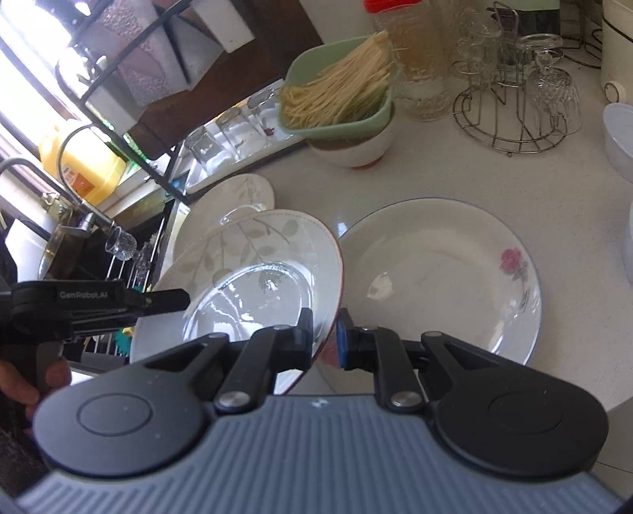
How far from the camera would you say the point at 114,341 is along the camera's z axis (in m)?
0.544

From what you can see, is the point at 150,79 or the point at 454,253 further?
the point at 150,79

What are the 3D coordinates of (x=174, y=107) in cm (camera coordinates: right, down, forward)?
(-26.2, -24.2, 43.6)

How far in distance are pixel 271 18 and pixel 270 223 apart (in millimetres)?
344

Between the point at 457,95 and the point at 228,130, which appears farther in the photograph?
the point at 228,130

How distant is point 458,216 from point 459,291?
0.229 ft

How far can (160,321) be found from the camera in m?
0.198

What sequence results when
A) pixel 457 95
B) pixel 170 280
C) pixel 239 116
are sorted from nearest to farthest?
pixel 170 280 < pixel 457 95 < pixel 239 116

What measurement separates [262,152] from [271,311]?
1.107 ft

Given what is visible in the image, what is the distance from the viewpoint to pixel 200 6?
247mm

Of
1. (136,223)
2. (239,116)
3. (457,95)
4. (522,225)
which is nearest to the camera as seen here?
(522,225)

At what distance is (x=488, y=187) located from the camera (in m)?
0.283

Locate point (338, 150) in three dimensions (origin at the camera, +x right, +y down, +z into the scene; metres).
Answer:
(0.019, -0.101, 0.310)

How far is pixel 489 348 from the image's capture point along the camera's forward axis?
0.199m

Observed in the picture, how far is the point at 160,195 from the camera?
0.611 metres

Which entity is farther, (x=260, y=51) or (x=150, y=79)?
(x=260, y=51)

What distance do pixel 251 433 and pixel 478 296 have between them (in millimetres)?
241

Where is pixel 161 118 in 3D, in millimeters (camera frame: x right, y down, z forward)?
(-294, -228, 446)

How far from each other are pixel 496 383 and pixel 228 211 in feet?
1.430

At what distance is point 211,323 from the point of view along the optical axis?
20.2cm

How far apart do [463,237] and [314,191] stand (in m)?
0.208

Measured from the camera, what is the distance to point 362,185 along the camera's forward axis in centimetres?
36.1

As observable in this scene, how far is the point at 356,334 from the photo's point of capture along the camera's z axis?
0.098 metres
